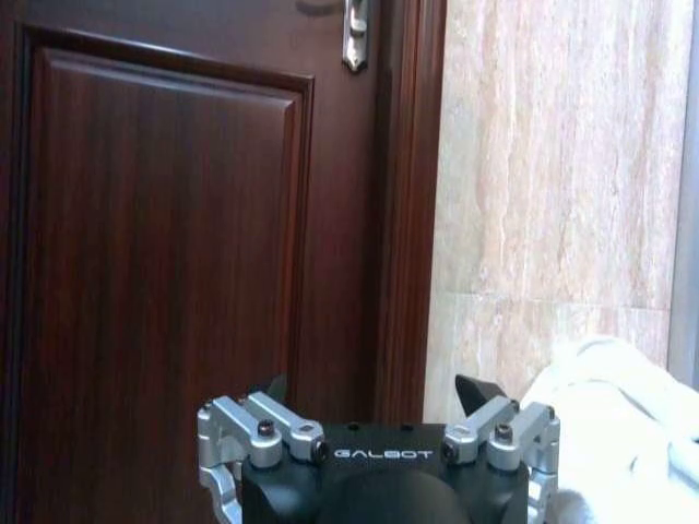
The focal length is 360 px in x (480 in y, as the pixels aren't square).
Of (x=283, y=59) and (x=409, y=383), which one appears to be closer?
(x=409, y=383)

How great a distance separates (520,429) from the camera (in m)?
0.14

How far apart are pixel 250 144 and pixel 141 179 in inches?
6.74

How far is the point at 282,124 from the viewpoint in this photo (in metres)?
0.60

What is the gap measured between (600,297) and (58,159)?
2.906 feet

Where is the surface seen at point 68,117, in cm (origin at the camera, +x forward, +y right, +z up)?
(53.2, -42.5, 16.9)

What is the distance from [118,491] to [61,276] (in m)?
0.27

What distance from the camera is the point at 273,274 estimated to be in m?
0.60

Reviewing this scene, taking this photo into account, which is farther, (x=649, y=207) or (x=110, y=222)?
(x=649, y=207)

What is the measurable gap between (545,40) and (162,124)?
24.73 inches

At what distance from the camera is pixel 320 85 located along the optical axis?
0.61 meters

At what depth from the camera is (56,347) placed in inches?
21.16

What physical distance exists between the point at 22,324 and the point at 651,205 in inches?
40.86

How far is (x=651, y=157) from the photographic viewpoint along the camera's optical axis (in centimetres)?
63.8

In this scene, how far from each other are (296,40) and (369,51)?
4.93 inches

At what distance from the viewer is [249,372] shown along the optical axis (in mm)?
598

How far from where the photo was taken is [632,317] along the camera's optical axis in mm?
636

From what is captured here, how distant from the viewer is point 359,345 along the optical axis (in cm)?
62.6

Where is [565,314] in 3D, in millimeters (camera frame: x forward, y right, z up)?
(606, 359, -60)

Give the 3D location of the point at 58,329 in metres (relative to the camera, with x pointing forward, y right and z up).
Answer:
(0.537, -0.444, -0.069)

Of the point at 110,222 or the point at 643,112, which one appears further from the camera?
the point at 643,112
